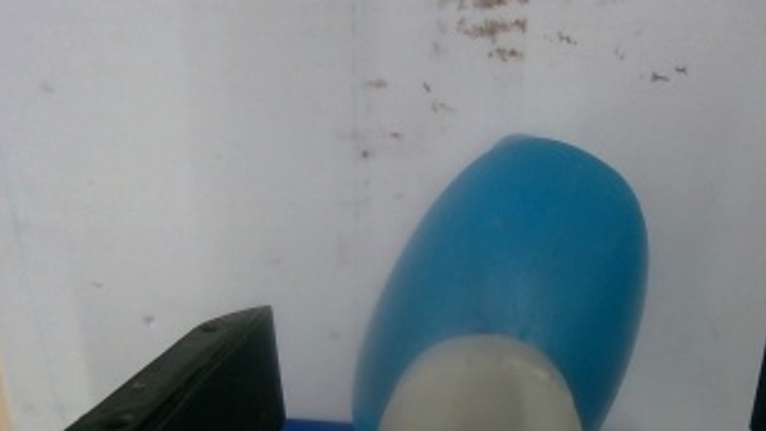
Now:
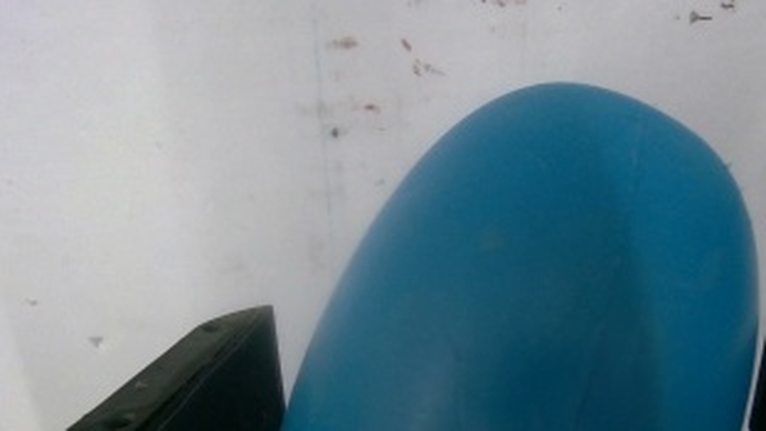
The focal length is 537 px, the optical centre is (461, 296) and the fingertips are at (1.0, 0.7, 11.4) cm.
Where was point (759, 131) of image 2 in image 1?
[707, 168]
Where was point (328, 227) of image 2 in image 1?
[354, 231]
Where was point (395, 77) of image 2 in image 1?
[417, 112]
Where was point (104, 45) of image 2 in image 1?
[181, 75]
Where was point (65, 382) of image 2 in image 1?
[117, 355]
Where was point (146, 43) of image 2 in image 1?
[216, 75]
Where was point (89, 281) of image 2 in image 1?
[148, 269]
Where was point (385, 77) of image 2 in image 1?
[409, 112]
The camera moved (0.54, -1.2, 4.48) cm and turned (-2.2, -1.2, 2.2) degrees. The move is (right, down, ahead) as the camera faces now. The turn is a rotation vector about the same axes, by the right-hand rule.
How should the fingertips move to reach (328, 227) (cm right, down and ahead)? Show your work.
Same point in image 1: (354, 231)
Lens distortion: small
With the camera's turn undone = (354, 231) rotated by (2.2, 1.2, -2.2) degrees = (362, 214)
Disparity in x = 362 − 328 = 34 px
Pixels from centre = 362 − 461 = -99 px
Depth = (focal length × move right − pixels from centre × move ahead) / disparity = (537 × 0.54 − (-99) × 4.48) / 34 = (289.98 − (-443.52)) / 34 = 733.5 / 34 = 21.6 cm
Right of the camera = (x − centre x) × depth / focal length = (328 − 461) × 21.6 / 537 = -5.3 cm
Down from the camera = (y − centre y) × depth / focal length = (227 − 296) × 21.6 / 537 = -2.8 cm
Offset = (right, down, depth) − fingertips = (-5.3, -2.8, 21.6) − (1.0, 0.7, 11.4) = (-6.3, -3.5, 10.2) cm
Would the fingertips close on that exact spot? no
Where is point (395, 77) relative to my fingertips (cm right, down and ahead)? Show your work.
Same point in image 1: (417, 112)
Lens distortion: small
With the camera's turn undone = (417, 112) rotated by (2.2, 1.2, -2.2) degrees = (420, 91)
Disparity in x = 420 − 395 = 25 px
Pixels from centre = 420 − 461 = -41 px
Depth = (focal length × move right − pixels from centre × move ahead) / disparity = (537 × 0.54 − (-41) × 4.48) / 25 = (289.98 − (-183.68)) / 25 = 473.66 / 25 = 18.9 cm
Right of the camera = (x − centre x) × depth / focal length = (395 − 461) × 18.9 / 537 = -2.3 cm
Down from the camera = (y − centre y) × depth / focal length = (77 − 296) × 18.9 / 537 = -7.7 cm
Offset = (right, down, depth) − fingertips = (-2.3, -7.7, 18.9) − (1.0, 0.7, 11.4) = (-3.3, -8.4, 7.5) cm
Would the fingertips close on that exact spot? no
